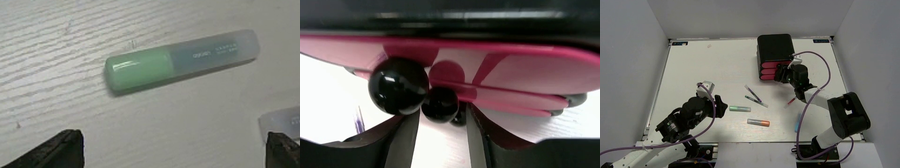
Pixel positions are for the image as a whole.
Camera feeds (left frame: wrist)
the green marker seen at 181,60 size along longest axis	0.119 metres.
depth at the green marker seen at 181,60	0.331 metres.
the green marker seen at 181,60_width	0.026 metres.
